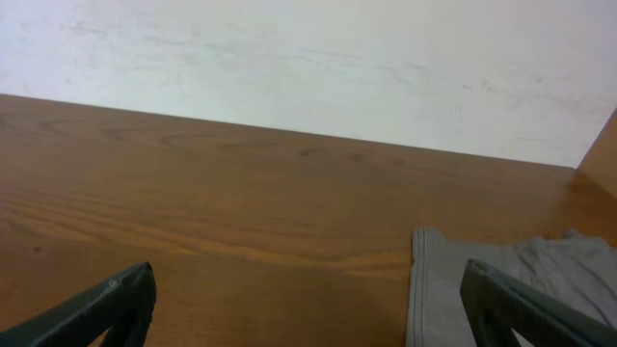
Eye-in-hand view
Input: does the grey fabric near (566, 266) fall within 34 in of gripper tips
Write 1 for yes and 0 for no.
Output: 1
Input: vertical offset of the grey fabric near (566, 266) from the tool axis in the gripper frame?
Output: down 6.9 in
